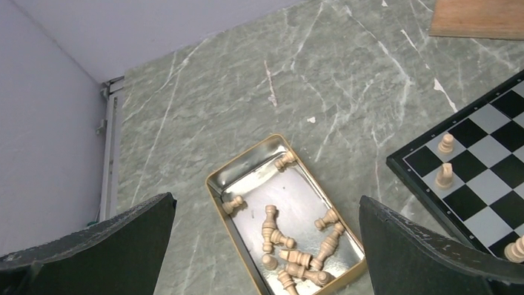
[request] is the gold-rimmed rectangular metal tin @ (287, 188) too far away for the fingertips if they can only reach 17 cm? Format: JSON
[reply] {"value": true}
[request] In camera-relative terms, what left/right, up/down and forward/back movement carries the board @ (520, 158) to the position of the gold-rimmed rectangular metal tin @ (287, 188)? Report lengths in centimeters. Count right and up and forward as positive. Format: JSON
[reply] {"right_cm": -25.4, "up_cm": -3.8, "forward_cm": 7.7}
